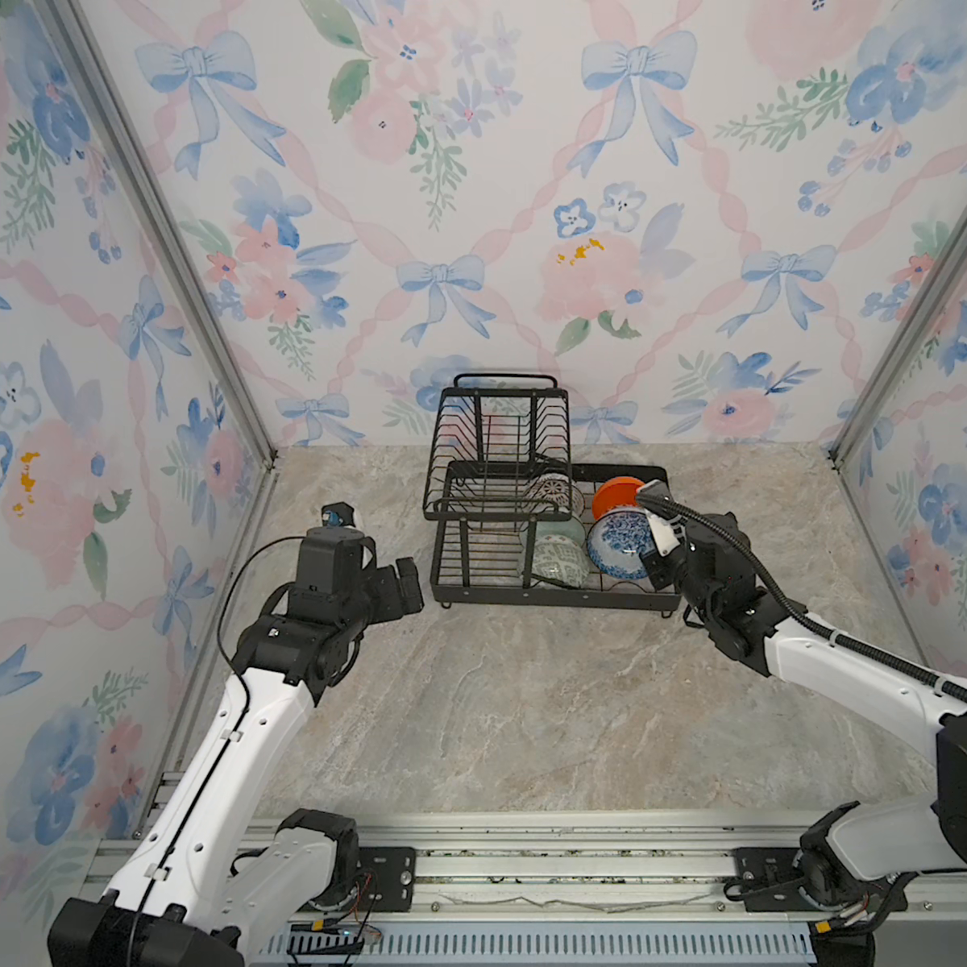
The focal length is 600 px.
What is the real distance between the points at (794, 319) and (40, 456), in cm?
111.0
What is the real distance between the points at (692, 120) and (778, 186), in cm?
16.6
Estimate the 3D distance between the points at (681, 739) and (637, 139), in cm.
85.0
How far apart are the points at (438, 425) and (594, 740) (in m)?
0.526
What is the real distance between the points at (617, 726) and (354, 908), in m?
0.411
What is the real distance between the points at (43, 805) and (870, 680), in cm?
87.5
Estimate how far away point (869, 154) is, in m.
0.843
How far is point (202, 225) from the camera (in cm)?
90.7
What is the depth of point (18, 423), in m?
0.633
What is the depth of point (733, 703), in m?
0.902
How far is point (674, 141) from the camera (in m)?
0.838
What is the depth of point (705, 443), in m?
1.259
